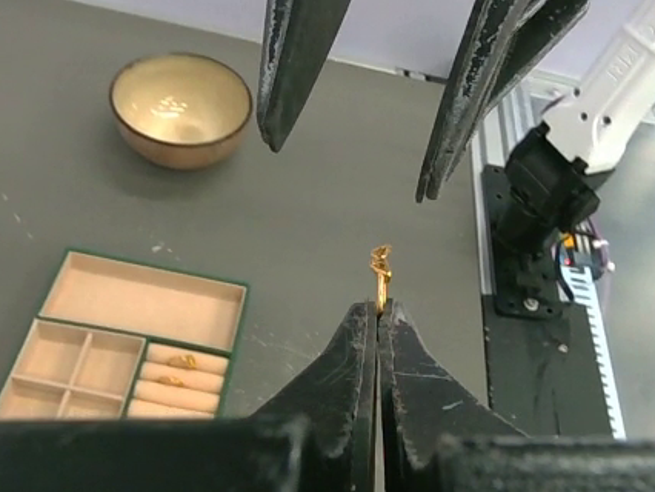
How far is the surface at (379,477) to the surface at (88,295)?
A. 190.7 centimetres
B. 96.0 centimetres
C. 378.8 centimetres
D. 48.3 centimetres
D
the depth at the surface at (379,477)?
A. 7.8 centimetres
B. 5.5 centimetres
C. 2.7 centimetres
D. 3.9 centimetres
A
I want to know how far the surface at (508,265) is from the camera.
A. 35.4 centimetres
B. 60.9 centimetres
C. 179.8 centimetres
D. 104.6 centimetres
B
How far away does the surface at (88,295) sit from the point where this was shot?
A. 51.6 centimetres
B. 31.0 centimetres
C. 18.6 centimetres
A
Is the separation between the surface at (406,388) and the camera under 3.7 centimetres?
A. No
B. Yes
A
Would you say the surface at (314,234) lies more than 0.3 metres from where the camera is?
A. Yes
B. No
A
